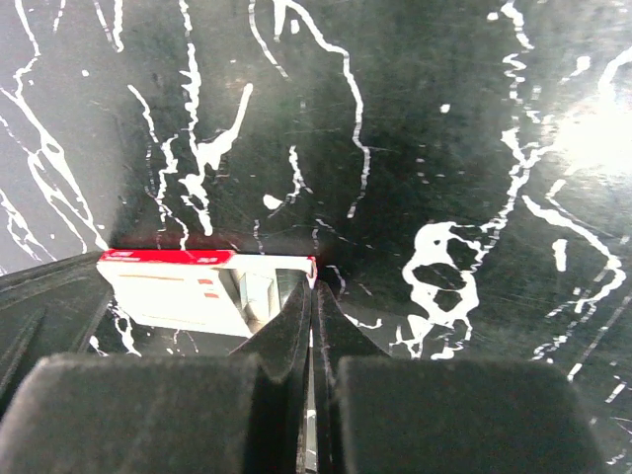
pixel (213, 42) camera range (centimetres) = 10.9
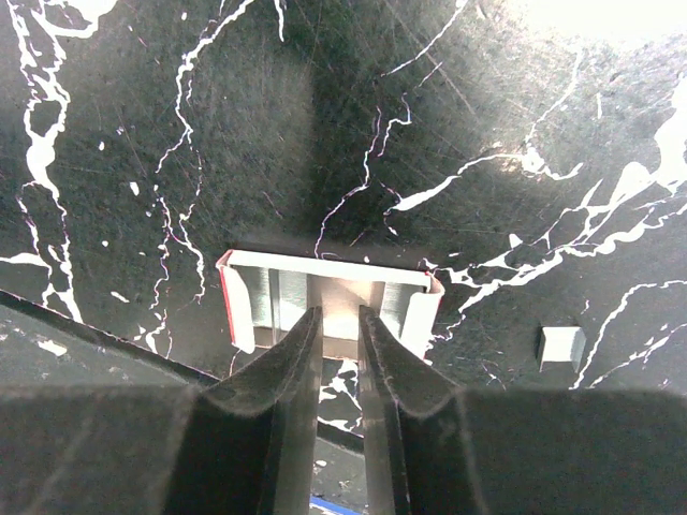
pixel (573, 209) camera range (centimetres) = 11.9
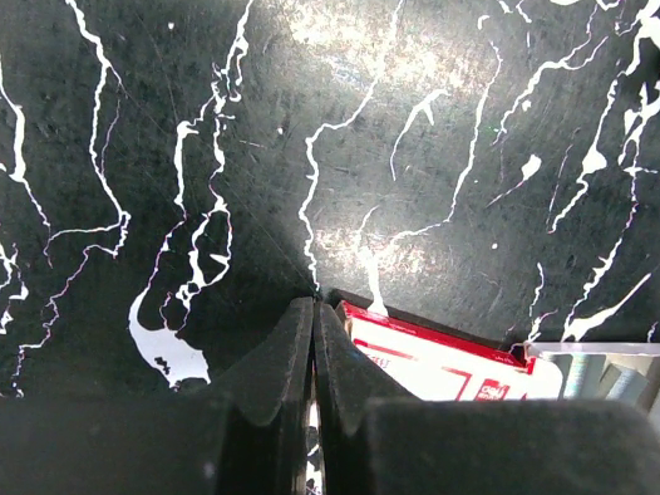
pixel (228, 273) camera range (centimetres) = 14.1
